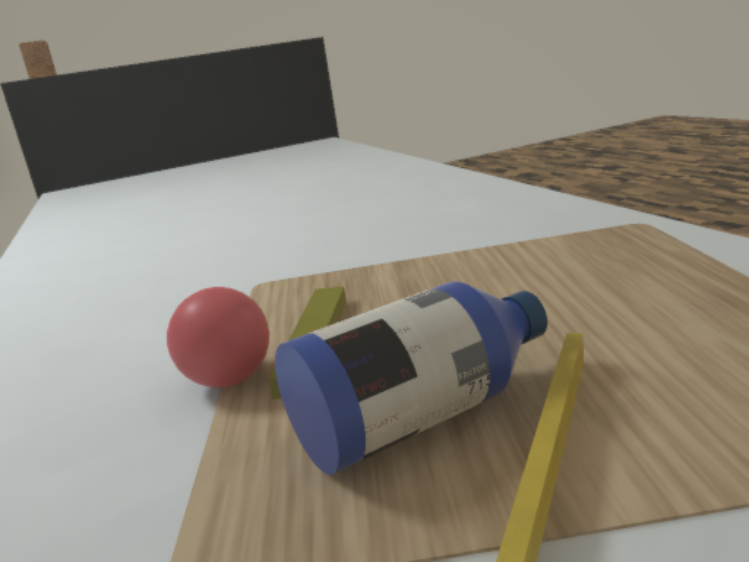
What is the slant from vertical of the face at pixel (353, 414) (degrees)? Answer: 12
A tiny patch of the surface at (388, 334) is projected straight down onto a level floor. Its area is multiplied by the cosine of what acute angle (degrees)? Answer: 28
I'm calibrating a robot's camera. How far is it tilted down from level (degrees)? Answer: 20
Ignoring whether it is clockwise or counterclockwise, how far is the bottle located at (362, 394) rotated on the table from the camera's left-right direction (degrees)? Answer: 31
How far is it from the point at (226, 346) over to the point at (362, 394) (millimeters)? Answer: 132
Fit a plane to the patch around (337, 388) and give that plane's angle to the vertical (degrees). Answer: 36
